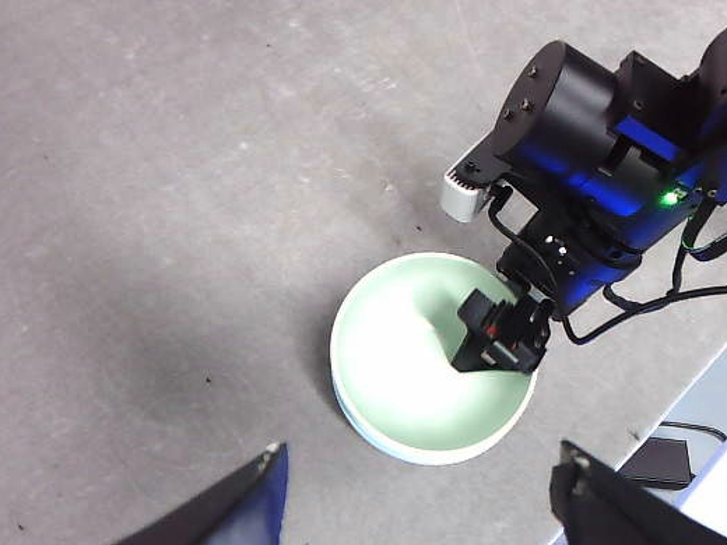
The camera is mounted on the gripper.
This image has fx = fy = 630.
Query: Would moving the gripper 150 millimetres in its pointing direction leave it still before the pale green bowl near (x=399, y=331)?
Result: Yes
Query: Please check if the fingers are aligned to the pale green bowl within 50 millimetres.
Result: No
